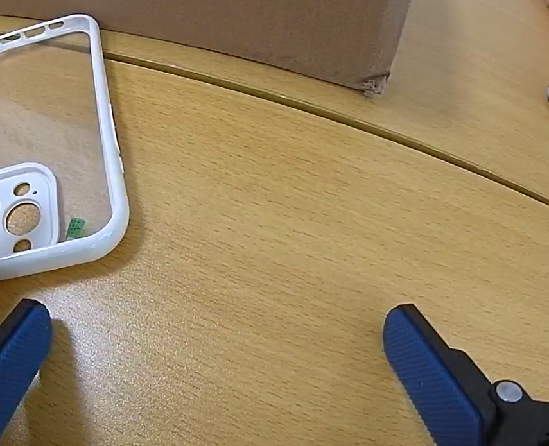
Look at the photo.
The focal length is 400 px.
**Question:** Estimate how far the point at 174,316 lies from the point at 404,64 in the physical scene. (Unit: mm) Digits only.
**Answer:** 178

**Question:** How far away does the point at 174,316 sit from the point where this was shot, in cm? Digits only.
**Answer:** 11.8

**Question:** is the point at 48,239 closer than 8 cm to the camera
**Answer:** Nope

